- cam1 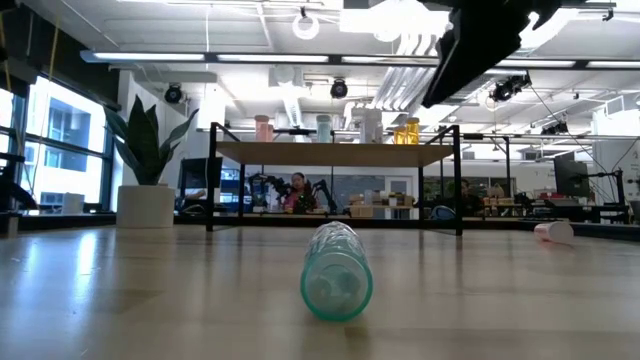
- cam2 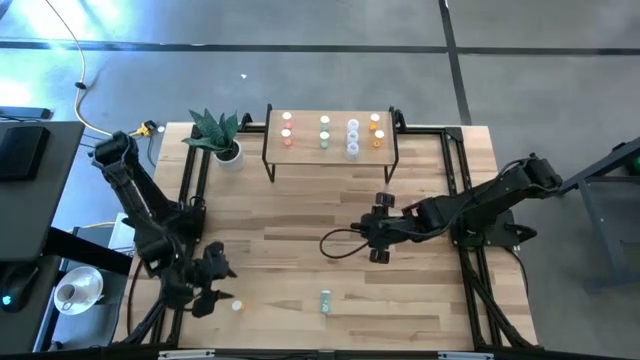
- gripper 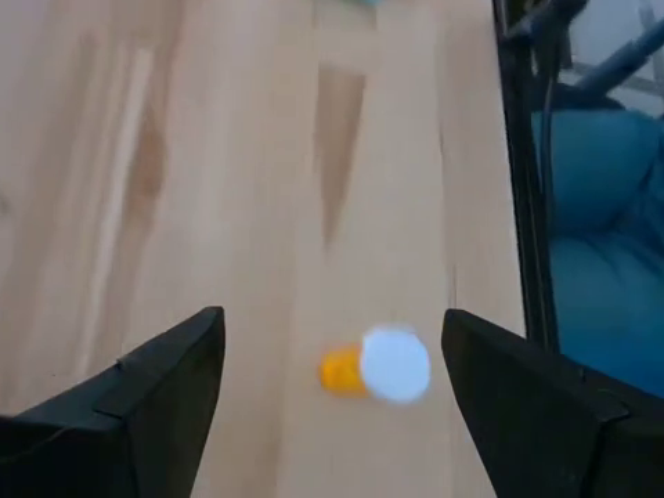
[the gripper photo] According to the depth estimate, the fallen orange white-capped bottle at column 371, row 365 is 166 mm from the camera.
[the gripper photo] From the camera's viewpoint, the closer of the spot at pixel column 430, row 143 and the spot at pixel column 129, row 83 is the spot at pixel column 129, row 83.
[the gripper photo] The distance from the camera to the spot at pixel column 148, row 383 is 65 mm.
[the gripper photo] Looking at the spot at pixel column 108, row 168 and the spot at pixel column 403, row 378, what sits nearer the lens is the spot at pixel column 403, row 378.
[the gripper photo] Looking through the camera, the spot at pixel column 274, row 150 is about 254 mm away.
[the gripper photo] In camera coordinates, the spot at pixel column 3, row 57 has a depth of 217 mm.
